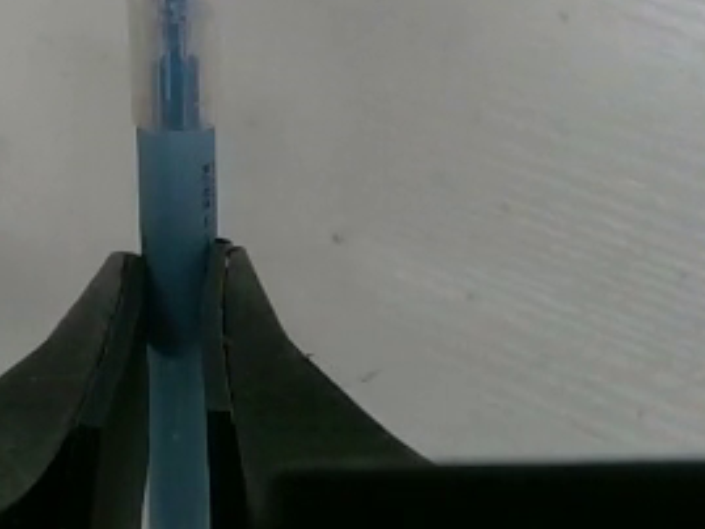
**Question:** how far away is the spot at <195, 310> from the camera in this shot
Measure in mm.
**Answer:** about 116 mm

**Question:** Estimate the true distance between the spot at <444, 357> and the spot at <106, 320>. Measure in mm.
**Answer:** about 143 mm

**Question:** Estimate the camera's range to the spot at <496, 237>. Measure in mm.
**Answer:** about 240 mm

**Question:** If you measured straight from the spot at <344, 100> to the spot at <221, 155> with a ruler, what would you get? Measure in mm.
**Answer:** about 33 mm

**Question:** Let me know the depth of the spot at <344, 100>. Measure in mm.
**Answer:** about 243 mm

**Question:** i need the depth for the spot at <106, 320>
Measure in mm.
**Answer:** about 111 mm

